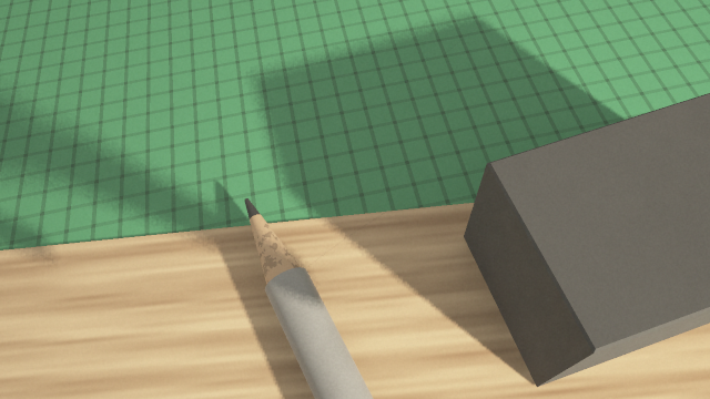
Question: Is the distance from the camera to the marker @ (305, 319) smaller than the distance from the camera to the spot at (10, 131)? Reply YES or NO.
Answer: YES

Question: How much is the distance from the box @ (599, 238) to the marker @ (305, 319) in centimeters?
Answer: 10.2 centimeters

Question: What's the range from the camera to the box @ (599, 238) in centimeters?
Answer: 14.6 centimeters

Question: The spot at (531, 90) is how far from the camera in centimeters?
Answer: 25.1 centimeters

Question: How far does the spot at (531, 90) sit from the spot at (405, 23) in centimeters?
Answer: 8.1 centimeters

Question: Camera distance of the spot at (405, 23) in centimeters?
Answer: 28.0 centimeters

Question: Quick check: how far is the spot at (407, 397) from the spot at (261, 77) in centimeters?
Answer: 17.7 centimeters

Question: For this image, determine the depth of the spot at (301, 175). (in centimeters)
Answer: 23.3 centimeters

